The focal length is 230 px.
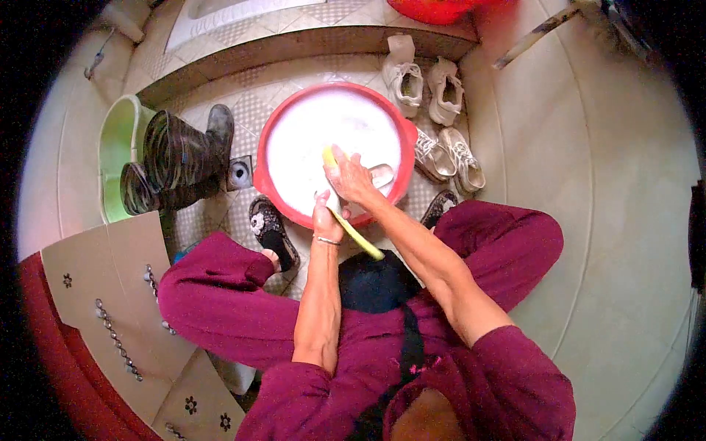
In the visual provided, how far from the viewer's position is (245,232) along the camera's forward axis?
0.683 m

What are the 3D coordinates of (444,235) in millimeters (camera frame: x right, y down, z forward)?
(207, 0, 554)

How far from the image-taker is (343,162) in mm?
425

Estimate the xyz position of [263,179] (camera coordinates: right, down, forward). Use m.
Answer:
(-0.260, -0.146, 0.532)

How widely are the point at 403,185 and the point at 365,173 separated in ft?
0.558

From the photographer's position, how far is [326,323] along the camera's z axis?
34.9 cm

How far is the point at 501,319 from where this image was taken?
224 mm

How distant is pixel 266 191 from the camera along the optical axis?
53.7 cm

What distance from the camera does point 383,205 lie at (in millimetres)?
382

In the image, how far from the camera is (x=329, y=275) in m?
0.396

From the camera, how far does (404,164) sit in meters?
0.569

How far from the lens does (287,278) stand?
29.27 inches

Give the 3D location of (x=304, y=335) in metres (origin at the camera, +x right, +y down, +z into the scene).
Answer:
(-0.095, 0.161, 0.328)

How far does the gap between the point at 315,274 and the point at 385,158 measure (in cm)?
37.4

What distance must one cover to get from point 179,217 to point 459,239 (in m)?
0.936
